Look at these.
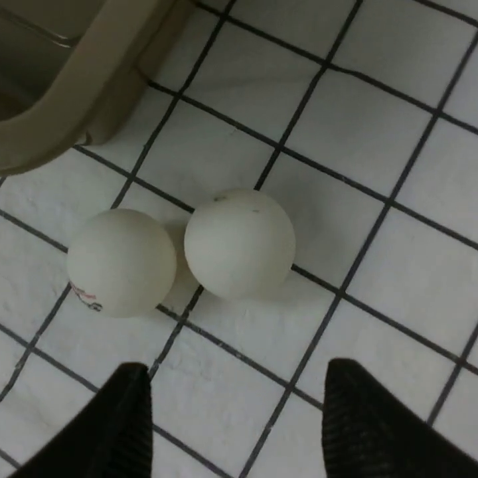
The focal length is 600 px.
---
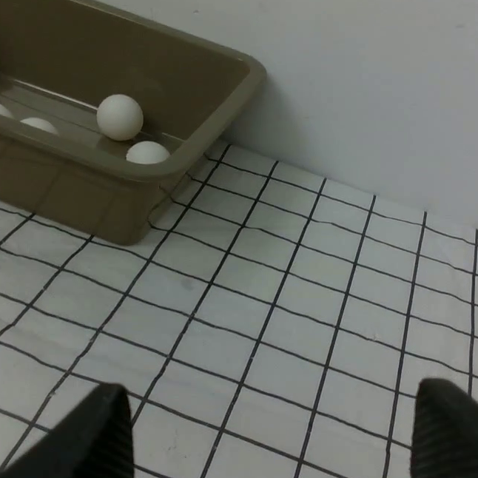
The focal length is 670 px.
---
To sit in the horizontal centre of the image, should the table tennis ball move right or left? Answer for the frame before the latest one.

right

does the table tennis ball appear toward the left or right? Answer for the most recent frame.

left

